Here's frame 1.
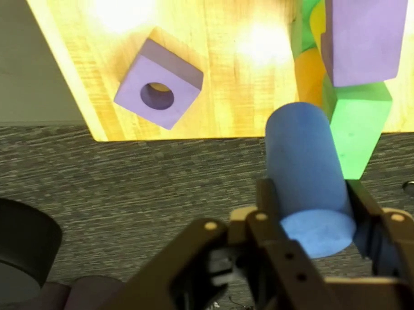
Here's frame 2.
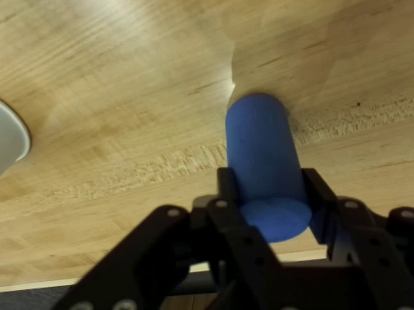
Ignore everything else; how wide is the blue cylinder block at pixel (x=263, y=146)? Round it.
~0.03 m

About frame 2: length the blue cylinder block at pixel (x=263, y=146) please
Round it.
~0.08 m

